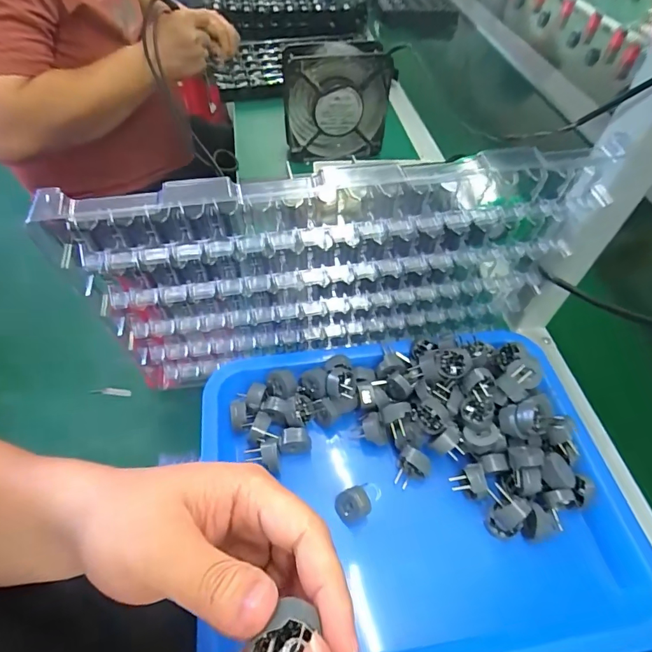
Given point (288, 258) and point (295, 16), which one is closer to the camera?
point (288, 258)

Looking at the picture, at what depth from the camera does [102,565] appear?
17.5cm

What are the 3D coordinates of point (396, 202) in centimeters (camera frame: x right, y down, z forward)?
(4.6, -8.0, 27.3)

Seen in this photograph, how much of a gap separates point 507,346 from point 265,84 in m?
0.676

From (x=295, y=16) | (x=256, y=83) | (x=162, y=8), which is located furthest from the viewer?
(x=295, y=16)

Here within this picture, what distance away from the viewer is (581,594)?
0.306 m

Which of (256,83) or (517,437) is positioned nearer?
(517,437)

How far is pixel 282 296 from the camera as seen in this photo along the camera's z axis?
339 mm

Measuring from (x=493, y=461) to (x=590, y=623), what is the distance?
11.9cm

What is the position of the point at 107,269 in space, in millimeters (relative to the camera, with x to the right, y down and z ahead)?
(-144, -37, 277)

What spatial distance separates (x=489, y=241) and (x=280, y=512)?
0.249 meters

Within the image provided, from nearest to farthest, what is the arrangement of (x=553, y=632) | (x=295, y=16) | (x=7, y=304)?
(x=553, y=632) → (x=295, y=16) → (x=7, y=304)

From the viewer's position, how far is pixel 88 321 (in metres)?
1.755

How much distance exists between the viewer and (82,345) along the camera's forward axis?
1755mm

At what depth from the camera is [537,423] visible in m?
0.359

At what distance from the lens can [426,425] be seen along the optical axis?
1.216 feet

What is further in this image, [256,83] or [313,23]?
[313,23]

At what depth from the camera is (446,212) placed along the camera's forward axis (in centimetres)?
28.5

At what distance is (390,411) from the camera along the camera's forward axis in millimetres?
368

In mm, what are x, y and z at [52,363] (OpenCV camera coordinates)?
(-1126, 156, 1733)

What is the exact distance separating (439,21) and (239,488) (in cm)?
127.4

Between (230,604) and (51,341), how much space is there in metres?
1.925

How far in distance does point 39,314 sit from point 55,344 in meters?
0.133
